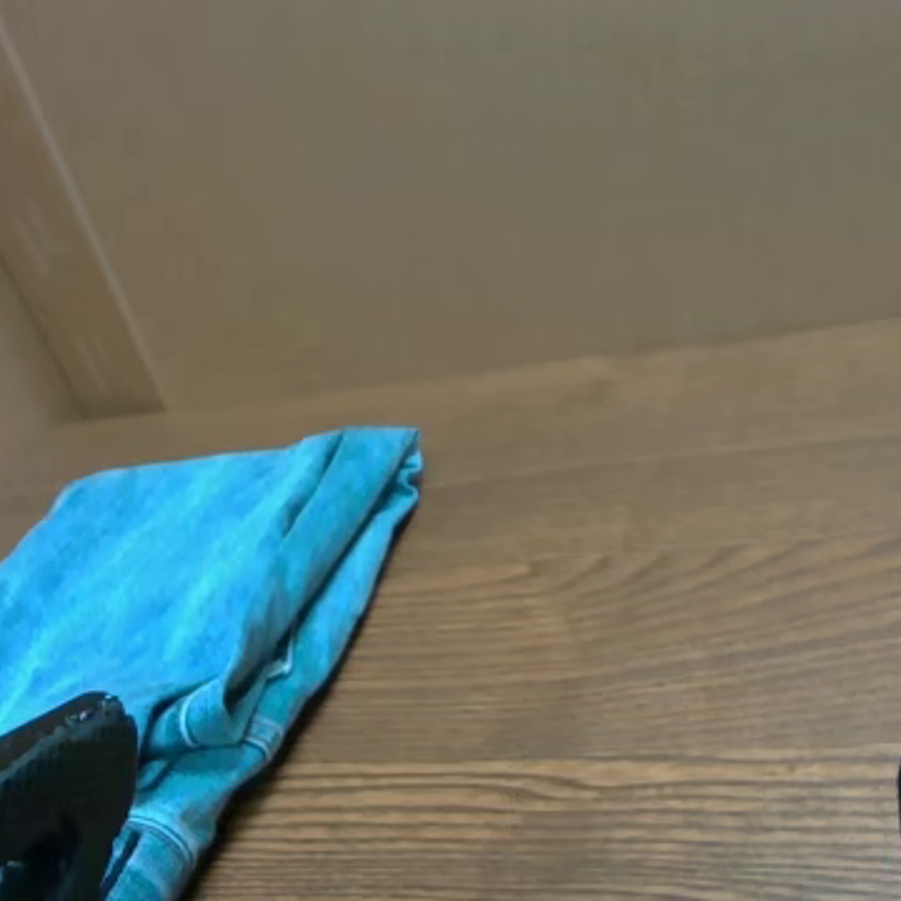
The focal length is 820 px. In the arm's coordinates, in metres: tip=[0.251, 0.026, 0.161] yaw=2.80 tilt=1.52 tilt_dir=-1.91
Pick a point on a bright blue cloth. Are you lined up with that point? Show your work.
Bright blue cloth: pixel (176, 599)
Spot straight below the gripper: below the picture
Error right in the picture: about -0.188 m
Error up in the picture: about 0.230 m
Picture right, in the arm's axes = (cos(yaw), sin(yaw)) = (cos(2.80), sin(2.80)) = (-0.942, 0.335)
Picture up, in the arm's axes = (-sin(yaw), cos(yaw)) = (-0.335, -0.942)
Move = error right * picture right + error up * picture up = -0.188 * (-0.942, 0.335) + 0.230 * (-0.335, -0.942) = (0.100, -0.280) m
Target = tip + move = (0.251, 0.026) + (0.100, -0.280) = (0.351, -0.254) m
Distance to move = sqrt(0.100^2 + (-0.280)^2) = 0.297 m
Lined up (within 0.02 m)? 0.297 >= 0.02, so no
